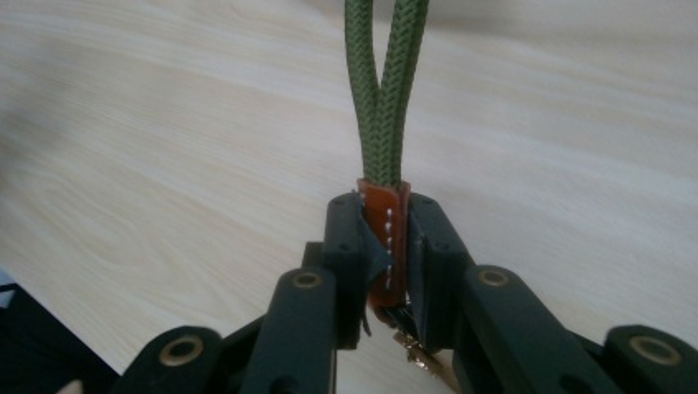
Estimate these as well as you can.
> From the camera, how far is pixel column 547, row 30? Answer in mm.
178 mm
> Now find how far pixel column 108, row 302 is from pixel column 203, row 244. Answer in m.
0.078 m
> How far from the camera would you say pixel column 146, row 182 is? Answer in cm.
24.2 cm
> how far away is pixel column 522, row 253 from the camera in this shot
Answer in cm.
15.7 cm
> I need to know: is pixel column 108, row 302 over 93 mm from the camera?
yes
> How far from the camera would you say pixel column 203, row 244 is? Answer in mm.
213 mm
